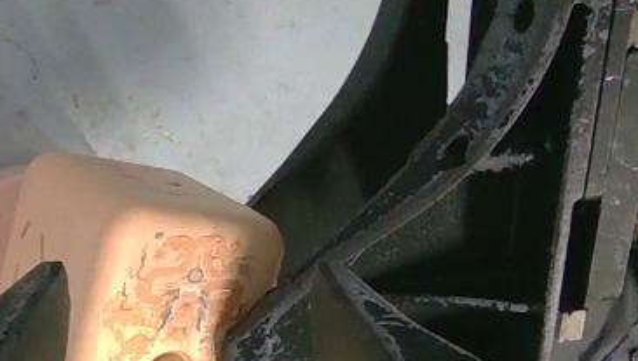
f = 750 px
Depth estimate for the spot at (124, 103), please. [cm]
roughly 27.4 centimetres
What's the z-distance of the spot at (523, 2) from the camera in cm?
roughly 17.2 centimetres
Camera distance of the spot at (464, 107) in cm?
roughly 18.1 centimetres
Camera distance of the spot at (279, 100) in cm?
roughly 31.7 centimetres
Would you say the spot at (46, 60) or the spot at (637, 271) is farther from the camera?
the spot at (637, 271)
